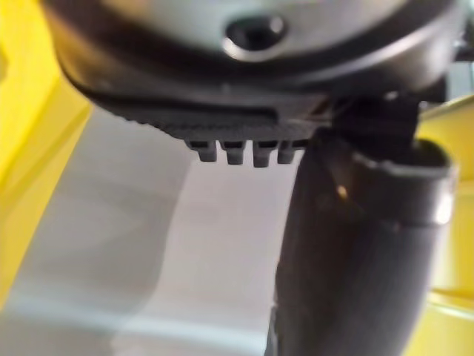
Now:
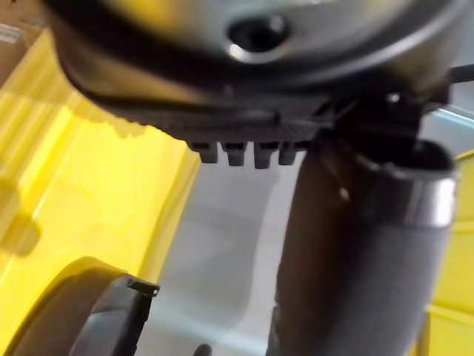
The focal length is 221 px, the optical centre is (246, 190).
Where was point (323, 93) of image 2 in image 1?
on the gripper
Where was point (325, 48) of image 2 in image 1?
moved
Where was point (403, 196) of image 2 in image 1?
on the gripper
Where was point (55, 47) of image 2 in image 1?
moved
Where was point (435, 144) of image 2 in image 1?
on the gripper
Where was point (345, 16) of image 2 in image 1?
moved
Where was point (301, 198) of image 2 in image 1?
on the gripper
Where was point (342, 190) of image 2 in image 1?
on the gripper
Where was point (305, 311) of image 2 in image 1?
on the gripper
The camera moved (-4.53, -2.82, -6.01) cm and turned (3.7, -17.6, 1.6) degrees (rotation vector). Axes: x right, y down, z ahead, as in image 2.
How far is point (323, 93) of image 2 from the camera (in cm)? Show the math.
Same point in image 1: it moves with the camera, so can't triangulate
Depth by eye ≈ 4.7 cm
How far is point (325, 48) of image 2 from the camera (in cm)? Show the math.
Same point in image 1: it moved, so can't triangulate
Depth by eye ≈ 4.2 cm
